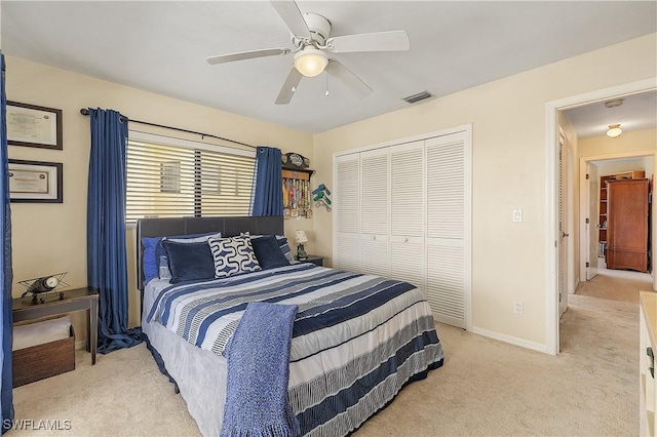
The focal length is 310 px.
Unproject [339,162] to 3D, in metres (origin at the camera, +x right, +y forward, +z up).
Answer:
(0.16, 4.54, 0.82)

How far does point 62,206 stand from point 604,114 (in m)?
5.91

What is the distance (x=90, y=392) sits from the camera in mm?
2148

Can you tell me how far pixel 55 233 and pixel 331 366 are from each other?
2.71 metres

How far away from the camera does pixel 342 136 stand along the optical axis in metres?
4.50

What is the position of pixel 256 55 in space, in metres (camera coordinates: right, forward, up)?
(-0.44, 1.89, 1.00)

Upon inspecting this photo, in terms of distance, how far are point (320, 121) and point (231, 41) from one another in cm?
206

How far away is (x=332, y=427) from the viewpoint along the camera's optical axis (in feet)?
5.36

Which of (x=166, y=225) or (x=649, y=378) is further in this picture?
(x=166, y=225)

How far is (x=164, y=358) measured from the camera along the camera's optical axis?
2.33m

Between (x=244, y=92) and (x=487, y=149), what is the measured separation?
2.54 m

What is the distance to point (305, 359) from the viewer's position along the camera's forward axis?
5.13 feet

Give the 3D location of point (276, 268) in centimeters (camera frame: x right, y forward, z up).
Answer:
(-54, 319, -52)

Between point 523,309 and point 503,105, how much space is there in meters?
1.94

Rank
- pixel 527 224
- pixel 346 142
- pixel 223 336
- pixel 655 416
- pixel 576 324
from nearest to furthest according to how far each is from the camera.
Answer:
pixel 655 416 → pixel 223 336 → pixel 527 224 → pixel 576 324 → pixel 346 142

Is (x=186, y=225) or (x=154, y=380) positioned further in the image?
(x=186, y=225)

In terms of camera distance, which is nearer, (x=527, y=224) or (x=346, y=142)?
(x=527, y=224)

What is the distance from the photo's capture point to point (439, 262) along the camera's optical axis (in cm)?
346

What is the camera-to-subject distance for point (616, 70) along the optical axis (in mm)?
2367

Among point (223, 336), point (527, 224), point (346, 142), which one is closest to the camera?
point (223, 336)

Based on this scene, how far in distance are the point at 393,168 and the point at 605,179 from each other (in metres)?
6.22

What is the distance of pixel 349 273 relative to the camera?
2.85 metres

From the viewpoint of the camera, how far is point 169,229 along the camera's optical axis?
129 inches
